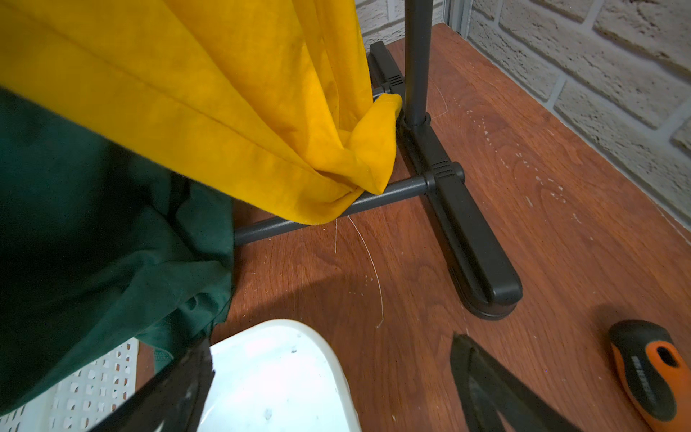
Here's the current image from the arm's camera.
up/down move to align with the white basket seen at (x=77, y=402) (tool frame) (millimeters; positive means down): 111
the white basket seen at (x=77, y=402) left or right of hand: left
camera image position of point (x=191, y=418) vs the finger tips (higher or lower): lower
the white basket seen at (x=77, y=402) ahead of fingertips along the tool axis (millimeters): 38
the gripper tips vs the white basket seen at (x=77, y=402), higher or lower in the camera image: higher
